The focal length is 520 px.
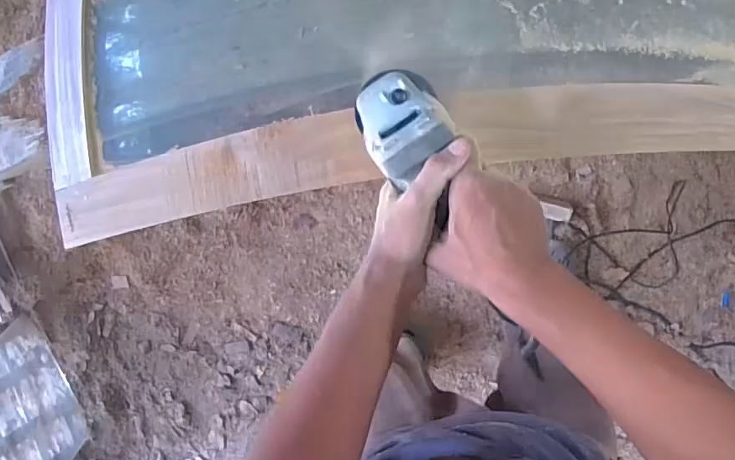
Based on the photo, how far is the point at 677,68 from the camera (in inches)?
19.20

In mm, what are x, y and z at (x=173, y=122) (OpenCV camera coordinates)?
(-236, -133, 582)

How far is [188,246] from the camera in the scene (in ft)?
4.245

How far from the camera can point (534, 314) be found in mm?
356

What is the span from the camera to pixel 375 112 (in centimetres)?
44.5

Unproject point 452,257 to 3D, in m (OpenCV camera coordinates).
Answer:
(0.068, 0.022, 0.410)

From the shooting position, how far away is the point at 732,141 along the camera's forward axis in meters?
0.474

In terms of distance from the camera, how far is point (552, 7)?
19.77 inches

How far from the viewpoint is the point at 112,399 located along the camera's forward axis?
4.749 ft

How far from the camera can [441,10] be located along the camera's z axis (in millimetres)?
523

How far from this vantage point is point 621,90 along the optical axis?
498 millimetres

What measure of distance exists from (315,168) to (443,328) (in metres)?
0.913

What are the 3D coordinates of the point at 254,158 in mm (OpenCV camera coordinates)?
(-126, -80, 558)
